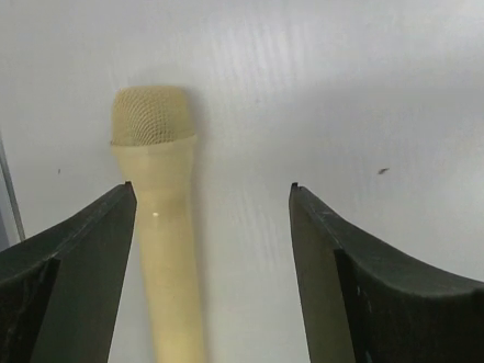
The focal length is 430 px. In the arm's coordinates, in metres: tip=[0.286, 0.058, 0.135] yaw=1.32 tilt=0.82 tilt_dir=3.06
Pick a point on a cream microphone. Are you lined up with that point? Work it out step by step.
Cream microphone: pixel (159, 204)
Going straight down, the gripper lands at: (253, 160)
Error right in the image: about -0.047 m
Error up in the image: about -0.020 m
Image right, in the arm's axes = (cos(yaw), sin(yaw)) = (cos(1.32), sin(1.32)) = (0.248, 0.969)
Image up, in the arm's axes = (-sin(yaw), cos(yaw)) = (-0.969, 0.248)
Move = error right * image right + error up * image up = -0.047 * (0.248, 0.969) + (-0.020) * (-0.969, 0.248) = (0.008, -0.051) m
Goal = tip + move = (0.286, 0.058) + (0.008, -0.051) = (0.294, 0.007) m
Distance to move = sqrt(0.008^2 + (-0.051)^2) = 0.052 m
Lined up (within 0.02 m)? 0.052 >= 0.02, so no
